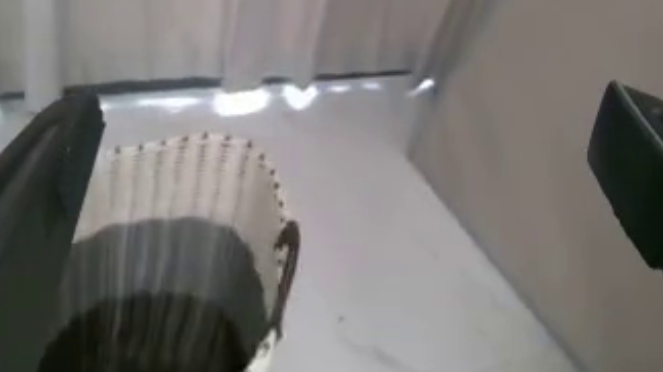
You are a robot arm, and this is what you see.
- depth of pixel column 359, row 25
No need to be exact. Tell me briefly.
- 1.8 metres from the camera.
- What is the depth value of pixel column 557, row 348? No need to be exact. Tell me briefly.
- 1.4 metres from the camera.
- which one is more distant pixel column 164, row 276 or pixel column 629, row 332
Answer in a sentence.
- Pixel column 629, row 332 is farther.
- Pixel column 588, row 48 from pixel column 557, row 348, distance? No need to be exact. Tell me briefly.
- Approximately 0.6 metres.
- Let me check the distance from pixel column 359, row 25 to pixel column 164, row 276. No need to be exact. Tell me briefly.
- ~1.0 metres
